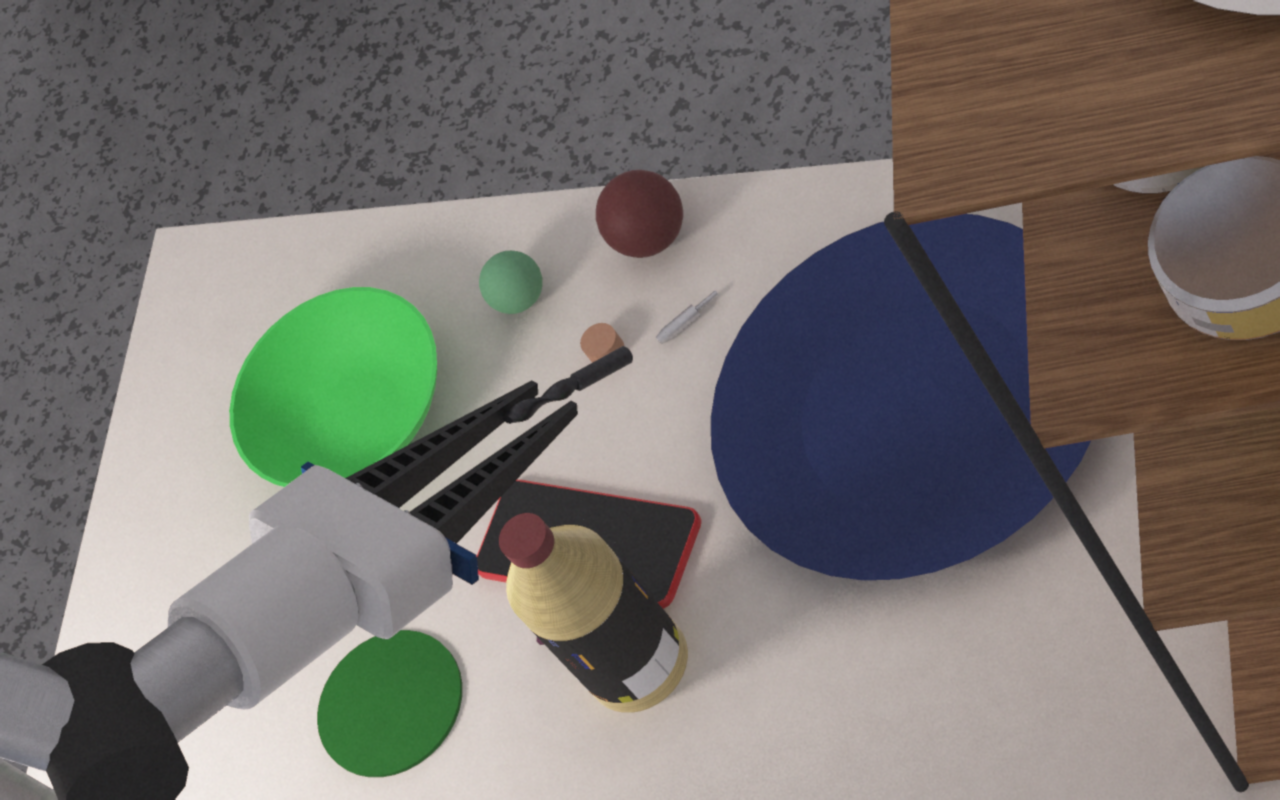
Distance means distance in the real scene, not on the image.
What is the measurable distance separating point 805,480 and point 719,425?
0.227 feet

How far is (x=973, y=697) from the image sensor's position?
2.069 metres

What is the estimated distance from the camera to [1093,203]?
1.697 metres

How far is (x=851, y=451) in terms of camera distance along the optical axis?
2.182 meters

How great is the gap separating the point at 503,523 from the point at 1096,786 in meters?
0.452

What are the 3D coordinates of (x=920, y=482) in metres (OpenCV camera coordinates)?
(0.174, 0.051, 2.151)

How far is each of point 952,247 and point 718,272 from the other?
0.555 ft

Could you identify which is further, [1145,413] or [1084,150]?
[1145,413]

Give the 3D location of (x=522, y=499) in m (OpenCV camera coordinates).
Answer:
(-0.076, 0.065, 2.256)

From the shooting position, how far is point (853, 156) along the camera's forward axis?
10.752 feet

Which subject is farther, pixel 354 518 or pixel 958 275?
pixel 958 275

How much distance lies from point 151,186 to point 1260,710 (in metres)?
1.881

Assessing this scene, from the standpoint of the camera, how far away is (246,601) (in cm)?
167.7

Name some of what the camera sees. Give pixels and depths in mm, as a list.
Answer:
- cap [600,341]: 2285 mm
- plug [683,320]: 2276 mm

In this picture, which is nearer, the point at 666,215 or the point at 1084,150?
the point at 1084,150

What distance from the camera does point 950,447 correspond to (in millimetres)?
2155

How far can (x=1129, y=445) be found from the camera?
2.112 meters

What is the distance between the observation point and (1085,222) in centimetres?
169.4
